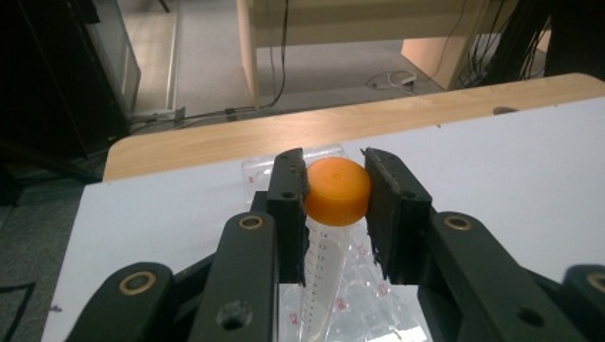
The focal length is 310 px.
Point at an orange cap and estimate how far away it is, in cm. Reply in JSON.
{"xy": [338, 178], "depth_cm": 9.6}
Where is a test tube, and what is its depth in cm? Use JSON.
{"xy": [337, 200], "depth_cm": 8.9}
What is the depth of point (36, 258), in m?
0.966
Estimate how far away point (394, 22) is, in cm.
146.4
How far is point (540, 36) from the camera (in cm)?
128.3
